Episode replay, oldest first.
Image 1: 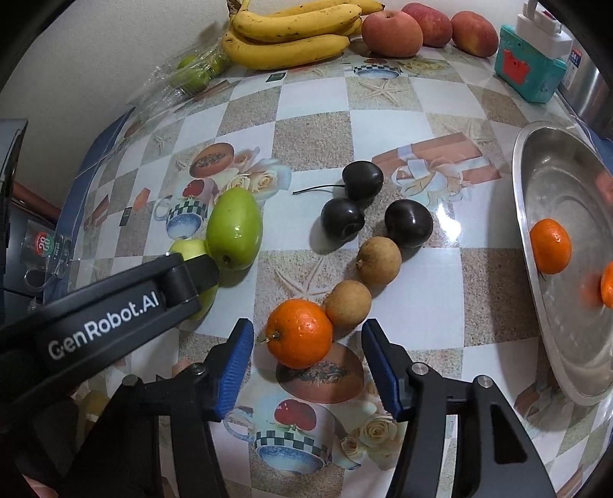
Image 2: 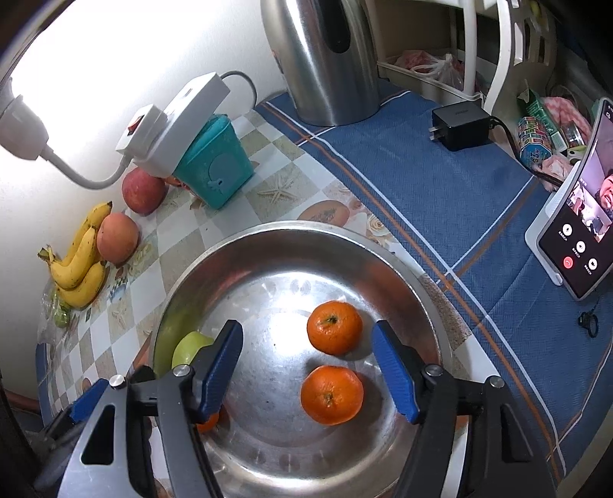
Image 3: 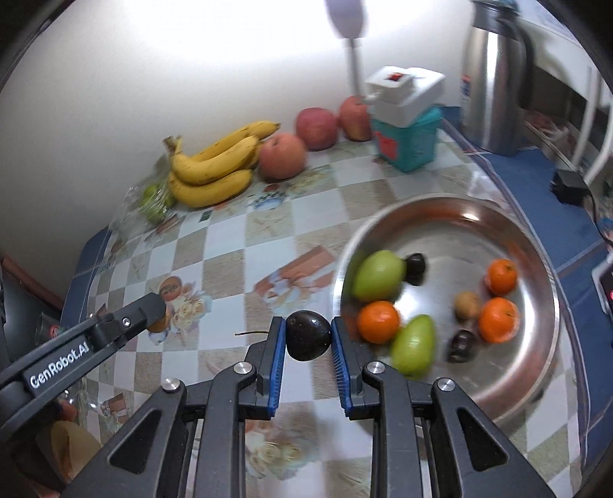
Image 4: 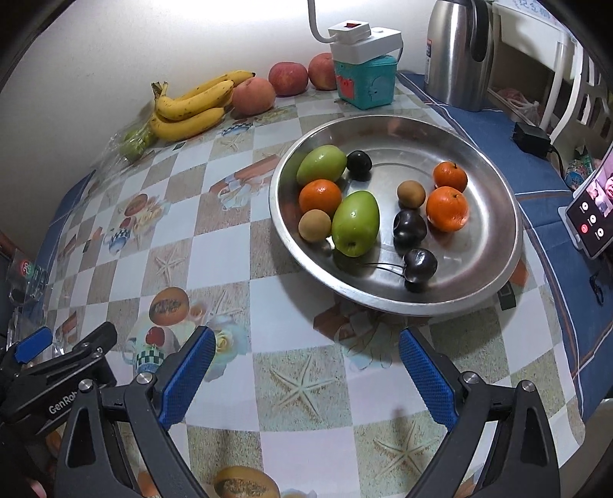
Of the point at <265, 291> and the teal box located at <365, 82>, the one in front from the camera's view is the point at <265, 291>.
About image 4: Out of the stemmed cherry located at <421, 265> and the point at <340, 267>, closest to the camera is the stemmed cherry located at <421, 265>.
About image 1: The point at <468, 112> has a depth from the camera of 142 mm.
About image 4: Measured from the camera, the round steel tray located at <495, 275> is 131 mm away.
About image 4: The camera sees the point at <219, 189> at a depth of 254 mm.
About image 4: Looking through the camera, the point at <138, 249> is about 240 mm away.
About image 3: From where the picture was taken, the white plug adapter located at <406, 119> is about 203 mm away.
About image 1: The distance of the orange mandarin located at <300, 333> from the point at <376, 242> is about 60 mm.
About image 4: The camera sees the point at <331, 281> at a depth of 147 mm.
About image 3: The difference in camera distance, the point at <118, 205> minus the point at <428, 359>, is 333 mm.
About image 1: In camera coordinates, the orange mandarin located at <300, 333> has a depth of 107 mm.
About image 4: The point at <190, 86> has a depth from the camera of 355 mm.
